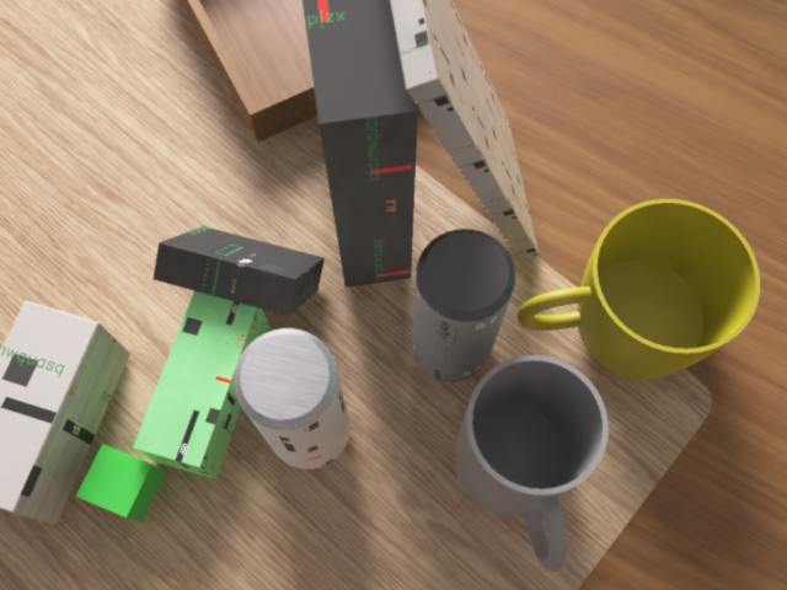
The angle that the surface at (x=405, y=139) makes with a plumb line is 0°.
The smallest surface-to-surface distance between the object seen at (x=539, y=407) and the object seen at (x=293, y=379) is 6.8 cm.
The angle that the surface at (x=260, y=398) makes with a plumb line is 90°.
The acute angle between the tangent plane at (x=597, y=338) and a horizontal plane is 85°.
